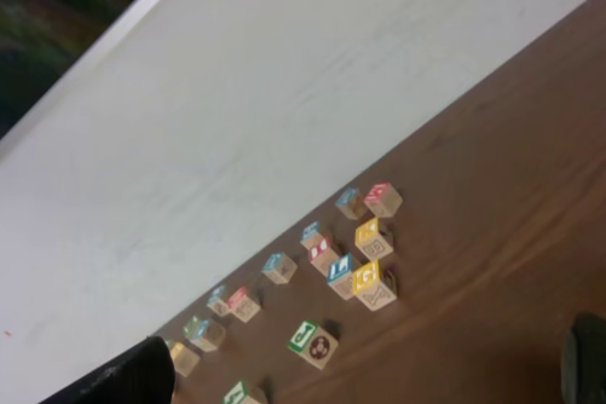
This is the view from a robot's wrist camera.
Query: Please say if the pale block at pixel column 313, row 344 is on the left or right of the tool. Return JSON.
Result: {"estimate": "left"}
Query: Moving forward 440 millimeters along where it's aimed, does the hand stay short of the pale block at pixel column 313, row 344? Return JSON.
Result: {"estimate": false}
